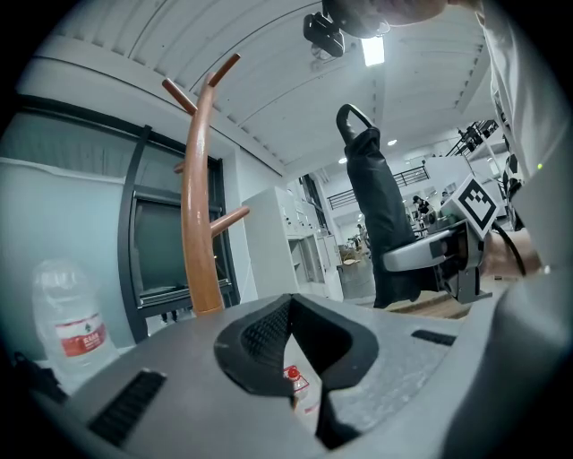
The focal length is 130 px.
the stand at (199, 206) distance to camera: 13.6 centimeters
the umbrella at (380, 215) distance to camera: 16.0 centimeters
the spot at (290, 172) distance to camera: 256.5 centimeters
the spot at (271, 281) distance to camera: 110.3 centimeters
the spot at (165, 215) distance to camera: 94.3 centimeters
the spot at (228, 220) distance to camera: 18.4 centimeters
